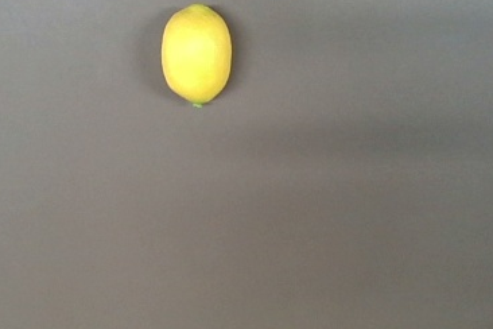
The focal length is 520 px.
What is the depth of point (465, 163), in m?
0.530
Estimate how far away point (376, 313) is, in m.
0.586
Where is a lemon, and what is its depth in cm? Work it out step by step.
Position in the image: (195, 49)
Edge pixels: (196, 4), (196, 105)
Apparent size = 105 - 4 = 101 px
True size ~ 8.7 cm
Distance = focal length * true size / apparent size = 520 * 8.7 / 101 = 44.8 cm
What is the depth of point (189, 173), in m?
0.536
